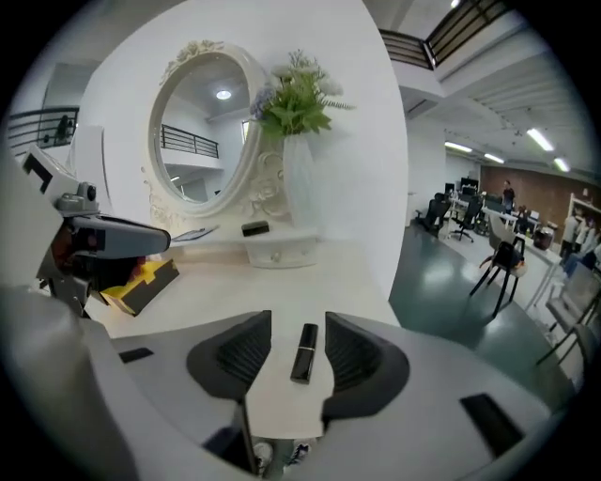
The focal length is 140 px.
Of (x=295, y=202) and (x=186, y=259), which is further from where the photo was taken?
(x=186, y=259)

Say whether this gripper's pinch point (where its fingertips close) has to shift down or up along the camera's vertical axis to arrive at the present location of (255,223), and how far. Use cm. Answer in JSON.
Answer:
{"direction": "up", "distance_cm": 10.6}

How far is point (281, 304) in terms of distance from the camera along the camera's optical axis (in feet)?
0.779

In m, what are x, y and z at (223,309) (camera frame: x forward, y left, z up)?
(0.234, 0.139, -0.124)

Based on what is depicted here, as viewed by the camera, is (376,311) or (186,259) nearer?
(376,311)

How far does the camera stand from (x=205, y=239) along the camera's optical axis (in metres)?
0.360

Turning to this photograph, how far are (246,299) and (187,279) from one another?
0.738 ft

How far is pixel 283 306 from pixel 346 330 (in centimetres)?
17.4

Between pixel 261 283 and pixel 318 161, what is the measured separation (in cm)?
35.3

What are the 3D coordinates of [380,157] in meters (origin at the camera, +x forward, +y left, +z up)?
(0.342, -0.244, 0.252)

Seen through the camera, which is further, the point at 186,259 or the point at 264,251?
the point at 186,259

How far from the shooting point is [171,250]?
42.2cm

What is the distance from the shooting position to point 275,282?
0.298 m

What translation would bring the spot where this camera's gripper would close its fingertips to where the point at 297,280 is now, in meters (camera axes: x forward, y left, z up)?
(0.191, -0.007, -0.026)

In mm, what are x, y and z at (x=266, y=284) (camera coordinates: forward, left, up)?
(297, 67, -88)

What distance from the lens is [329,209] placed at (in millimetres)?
415

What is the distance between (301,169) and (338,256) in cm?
23.3

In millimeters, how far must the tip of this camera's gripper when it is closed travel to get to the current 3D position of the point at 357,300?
169

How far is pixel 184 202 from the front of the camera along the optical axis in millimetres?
435

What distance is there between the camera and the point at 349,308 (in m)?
0.212

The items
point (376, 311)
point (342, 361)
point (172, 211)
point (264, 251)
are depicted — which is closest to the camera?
point (342, 361)

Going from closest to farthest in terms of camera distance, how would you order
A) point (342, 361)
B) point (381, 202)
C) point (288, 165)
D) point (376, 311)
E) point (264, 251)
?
1. point (342, 361)
2. point (376, 311)
3. point (288, 165)
4. point (264, 251)
5. point (381, 202)

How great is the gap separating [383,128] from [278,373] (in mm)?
585

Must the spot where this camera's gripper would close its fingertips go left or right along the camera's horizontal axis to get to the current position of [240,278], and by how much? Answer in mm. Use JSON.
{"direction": "left", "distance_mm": 129}

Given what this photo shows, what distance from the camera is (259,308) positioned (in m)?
0.234

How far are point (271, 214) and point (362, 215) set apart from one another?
27.7cm

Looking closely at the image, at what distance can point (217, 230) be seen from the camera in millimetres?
429
